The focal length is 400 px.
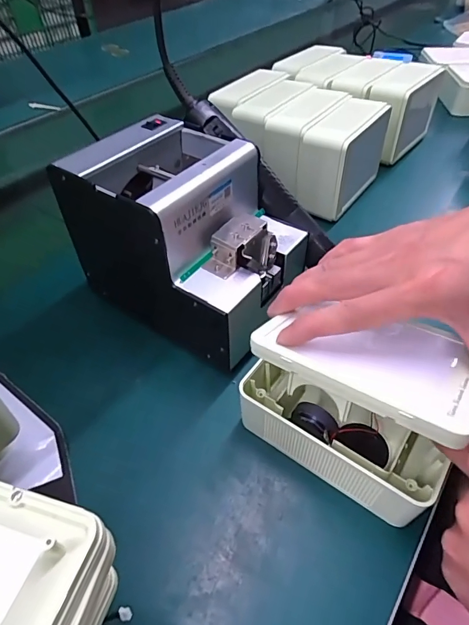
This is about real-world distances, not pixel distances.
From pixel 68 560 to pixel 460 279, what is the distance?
0.746 feet

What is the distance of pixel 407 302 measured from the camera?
233mm

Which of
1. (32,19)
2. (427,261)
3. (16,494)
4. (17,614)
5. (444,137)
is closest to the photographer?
(17,614)

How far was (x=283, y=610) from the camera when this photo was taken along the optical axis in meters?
0.246

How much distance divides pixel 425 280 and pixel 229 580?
0.716 ft

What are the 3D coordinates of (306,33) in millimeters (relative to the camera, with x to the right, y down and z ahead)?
(213, -829, 1199)

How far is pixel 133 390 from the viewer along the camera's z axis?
342 mm

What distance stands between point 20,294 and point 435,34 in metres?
1.220

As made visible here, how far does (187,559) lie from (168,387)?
0.130 m

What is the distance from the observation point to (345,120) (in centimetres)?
46.9

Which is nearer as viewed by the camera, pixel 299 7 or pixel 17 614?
pixel 17 614

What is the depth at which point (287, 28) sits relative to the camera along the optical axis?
3.895ft

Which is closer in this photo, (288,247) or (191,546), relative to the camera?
(191,546)

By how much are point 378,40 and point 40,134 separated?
2.646 ft

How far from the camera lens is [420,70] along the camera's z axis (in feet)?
1.899

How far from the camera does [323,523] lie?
276mm

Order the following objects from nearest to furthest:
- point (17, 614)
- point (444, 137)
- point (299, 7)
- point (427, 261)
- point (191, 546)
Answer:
point (17, 614)
point (427, 261)
point (191, 546)
point (444, 137)
point (299, 7)

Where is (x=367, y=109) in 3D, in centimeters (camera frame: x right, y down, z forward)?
(16.0, -24.6, 48.9)

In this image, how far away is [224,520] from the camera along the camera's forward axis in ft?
0.908

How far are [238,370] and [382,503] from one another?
14.7 centimetres

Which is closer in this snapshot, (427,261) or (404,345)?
(427,261)

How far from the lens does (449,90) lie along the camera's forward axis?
686 millimetres

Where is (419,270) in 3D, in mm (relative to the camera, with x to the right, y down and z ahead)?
(107, -24, 233)
